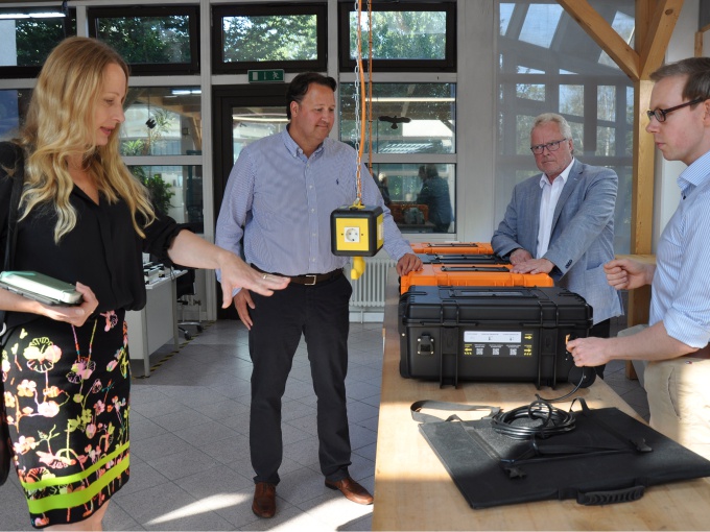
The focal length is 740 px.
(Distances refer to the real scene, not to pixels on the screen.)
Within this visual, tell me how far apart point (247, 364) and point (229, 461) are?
2089 millimetres

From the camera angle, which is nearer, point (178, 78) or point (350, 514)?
point (350, 514)

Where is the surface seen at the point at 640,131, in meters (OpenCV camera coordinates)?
(2.04, -0.96, 5.30)

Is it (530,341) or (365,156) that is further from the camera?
(365,156)

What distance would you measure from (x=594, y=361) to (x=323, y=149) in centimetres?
159

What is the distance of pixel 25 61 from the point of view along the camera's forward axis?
7670mm

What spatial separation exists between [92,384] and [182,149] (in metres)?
6.10

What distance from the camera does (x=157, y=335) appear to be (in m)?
5.68

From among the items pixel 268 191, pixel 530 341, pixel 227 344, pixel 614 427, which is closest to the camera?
pixel 614 427

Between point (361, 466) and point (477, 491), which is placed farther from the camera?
point (361, 466)

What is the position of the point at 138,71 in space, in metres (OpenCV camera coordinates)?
(-2.18, -1.96, 7.51)

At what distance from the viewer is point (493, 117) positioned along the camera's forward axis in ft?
23.6

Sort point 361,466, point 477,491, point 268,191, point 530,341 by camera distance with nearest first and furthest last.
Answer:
point 477,491 < point 530,341 < point 268,191 < point 361,466

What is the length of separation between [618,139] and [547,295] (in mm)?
5185

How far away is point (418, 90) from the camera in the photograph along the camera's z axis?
7.40 metres

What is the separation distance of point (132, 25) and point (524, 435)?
705 cm

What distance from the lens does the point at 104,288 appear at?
183 cm

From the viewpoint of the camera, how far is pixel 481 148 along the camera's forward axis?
7240 millimetres

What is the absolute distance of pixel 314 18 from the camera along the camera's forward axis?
736 cm

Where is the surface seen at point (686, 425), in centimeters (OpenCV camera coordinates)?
(82, 39, 182)

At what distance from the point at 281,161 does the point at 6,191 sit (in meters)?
1.42

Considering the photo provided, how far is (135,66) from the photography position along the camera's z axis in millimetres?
7519

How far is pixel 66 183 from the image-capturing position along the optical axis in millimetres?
1759
